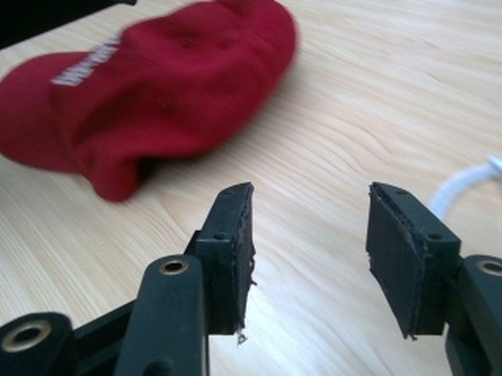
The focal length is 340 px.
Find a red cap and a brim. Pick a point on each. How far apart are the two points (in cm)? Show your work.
Red cap: at (146, 97), depth ≈ 21.3 cm
Brim: at (24, 133), depth ≈ 23.5 cm
Gap across the image ≈ 9.6 cm
Depth gap = 23.5 - 21.3 = 2.2 cm
Total distance = √(gap across the image² + depth gap²) = √(9.6² + 2.2²) = 9.8 cm
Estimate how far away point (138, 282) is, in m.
0.181
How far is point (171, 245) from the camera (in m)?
0.196
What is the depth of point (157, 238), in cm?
20.0
